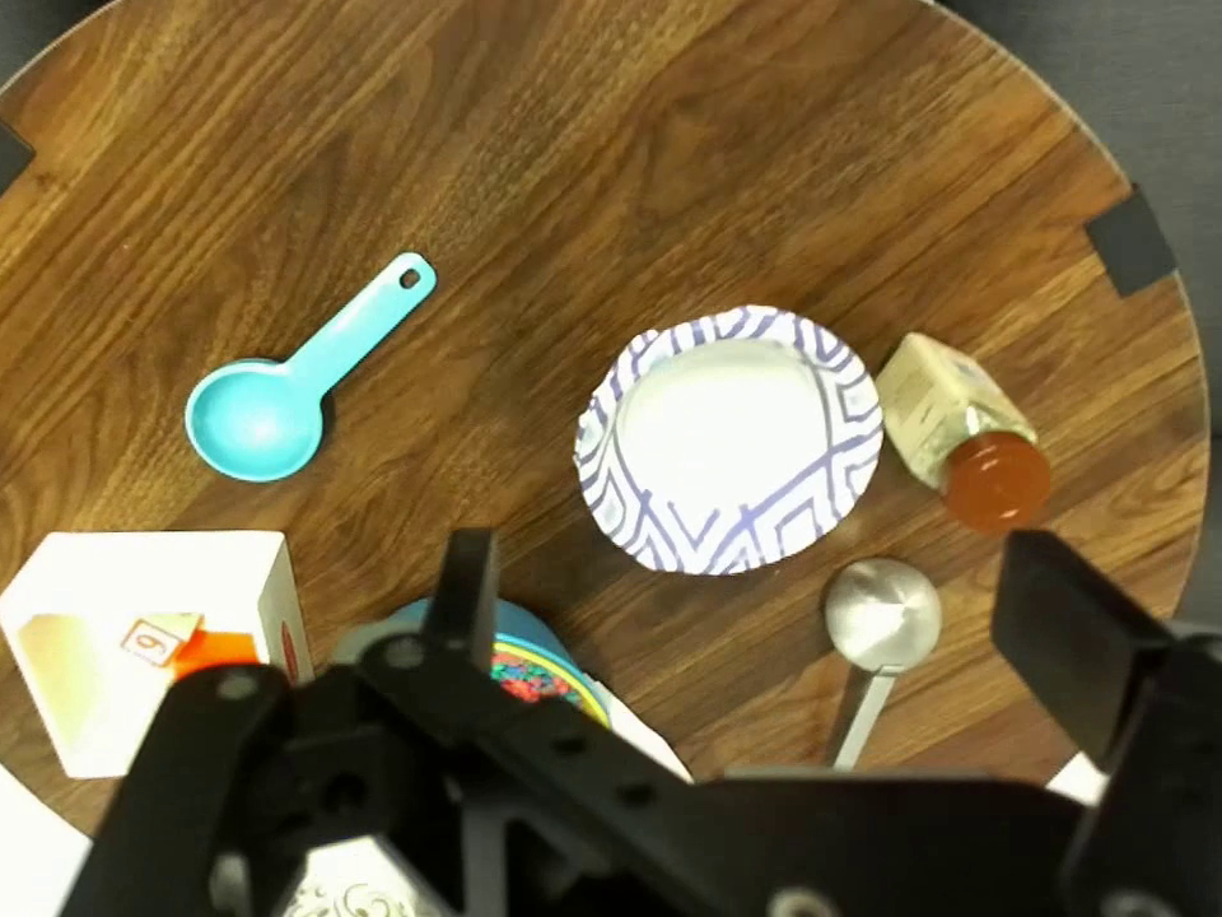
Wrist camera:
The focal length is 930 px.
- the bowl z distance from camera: 485 millimeters
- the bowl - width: 149 millimeters
